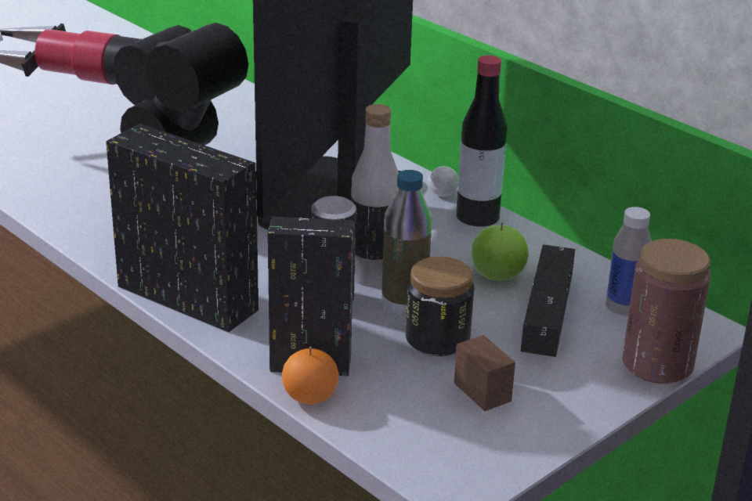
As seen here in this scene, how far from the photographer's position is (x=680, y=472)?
2048 mm

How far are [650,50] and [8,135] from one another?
2.363 metres

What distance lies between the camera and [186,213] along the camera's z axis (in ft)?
5.135

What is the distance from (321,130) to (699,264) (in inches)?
20.77

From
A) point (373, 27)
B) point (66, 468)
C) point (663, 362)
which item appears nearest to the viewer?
point (663, 362)

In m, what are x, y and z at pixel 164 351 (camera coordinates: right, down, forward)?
(-0.458, 0.220, 2.954)

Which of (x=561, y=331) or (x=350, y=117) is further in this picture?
(x=350, y=117)

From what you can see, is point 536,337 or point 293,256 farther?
point 536,337

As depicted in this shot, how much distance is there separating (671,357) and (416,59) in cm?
81.4

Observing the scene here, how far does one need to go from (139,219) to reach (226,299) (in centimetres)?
14.4

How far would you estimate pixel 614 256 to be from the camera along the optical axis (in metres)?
1.643

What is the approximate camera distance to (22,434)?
8.859ft

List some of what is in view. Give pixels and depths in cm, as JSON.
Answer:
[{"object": "box", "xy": [185, 225], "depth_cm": 157.5}, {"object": "monitor", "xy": [319, 93], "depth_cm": 171.6}]

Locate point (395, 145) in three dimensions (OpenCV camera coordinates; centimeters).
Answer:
(3.3, -17.5, 227.5)

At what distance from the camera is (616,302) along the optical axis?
1664 millimetres

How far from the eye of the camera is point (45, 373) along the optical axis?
9.428 ft

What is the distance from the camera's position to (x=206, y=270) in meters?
1.588

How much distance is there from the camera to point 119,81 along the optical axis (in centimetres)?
183.4
